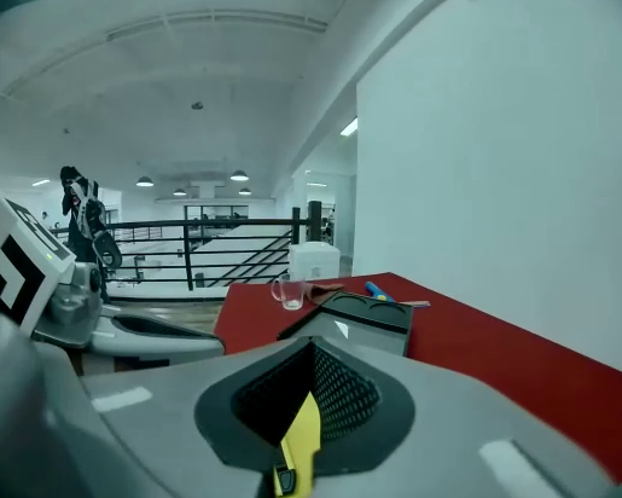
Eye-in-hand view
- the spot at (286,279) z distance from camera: 47.2 centimeters
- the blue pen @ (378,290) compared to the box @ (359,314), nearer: The box
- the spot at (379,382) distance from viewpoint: 5.6 centimeters
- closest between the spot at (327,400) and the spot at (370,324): The spot at (327,400)
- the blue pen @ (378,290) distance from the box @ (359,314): 22.4 centimeters
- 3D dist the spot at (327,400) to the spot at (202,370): 6.3 centimeters
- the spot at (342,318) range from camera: 32.9 centimeters
